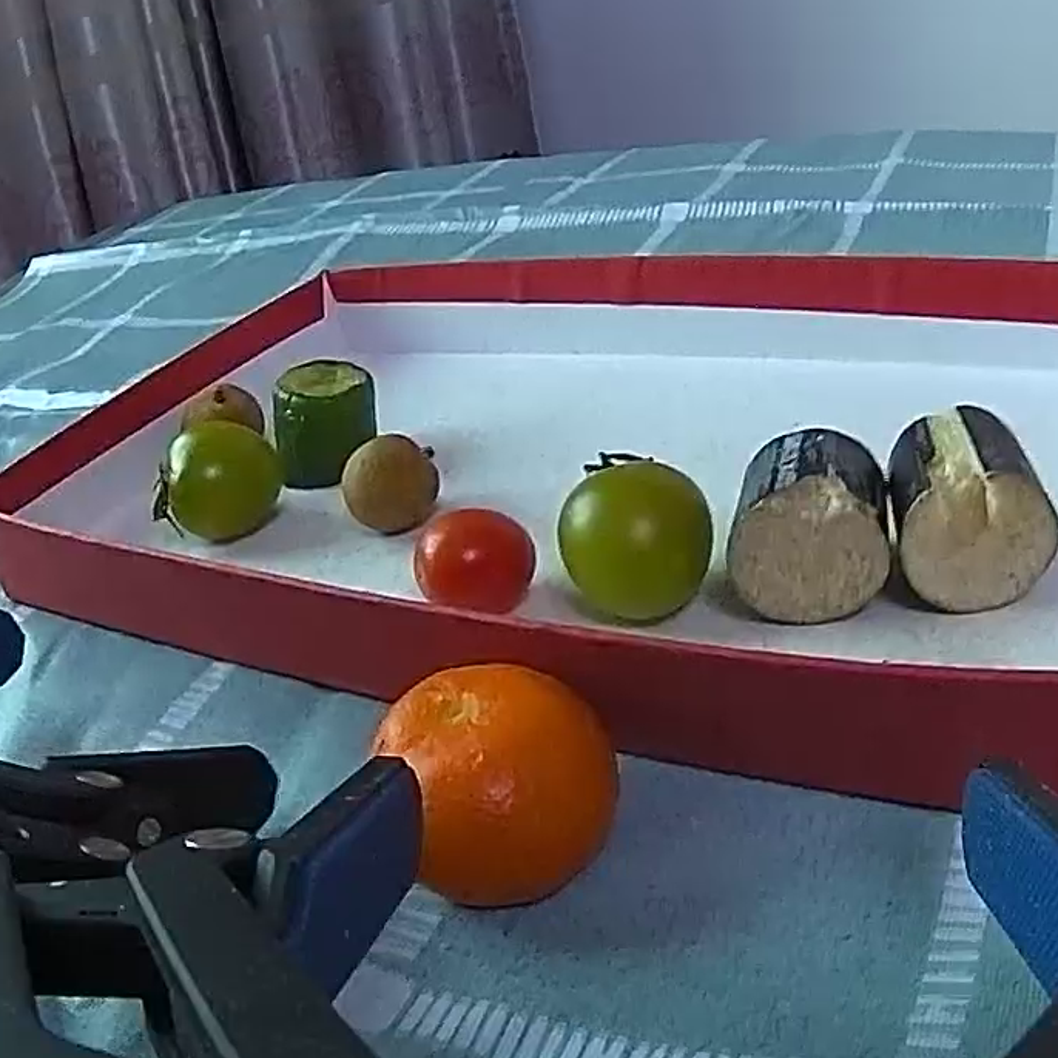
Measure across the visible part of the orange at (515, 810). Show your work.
Actual size ≈ 4.1 cm
Opposite edges: (460, 666), (548, 897)
Apparent size = sqrt((548 - 460)^2 + (897 - 666)^2) = 247 px
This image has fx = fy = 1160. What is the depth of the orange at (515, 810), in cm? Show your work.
Depth = focal length * actual size / apparent size = 1160 * 4.1 / 247 = 19.3 cm
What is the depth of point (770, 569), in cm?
23.8
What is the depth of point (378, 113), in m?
1.277
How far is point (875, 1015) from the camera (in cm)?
15.7
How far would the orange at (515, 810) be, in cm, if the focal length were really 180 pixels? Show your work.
Depth = focal length * actual size / apparent size = 180 * 4.1 / 247 = 3.0 cm
